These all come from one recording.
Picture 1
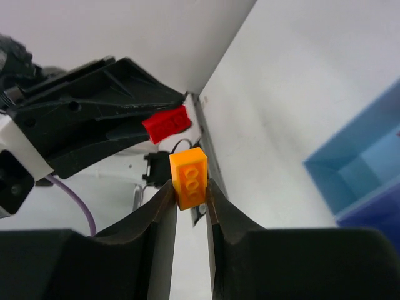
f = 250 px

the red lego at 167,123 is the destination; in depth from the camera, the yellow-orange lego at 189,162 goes farther
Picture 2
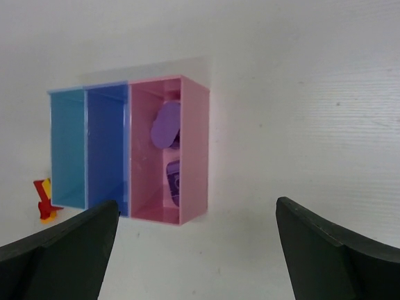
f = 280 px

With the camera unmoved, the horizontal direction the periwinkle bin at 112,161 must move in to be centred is right.
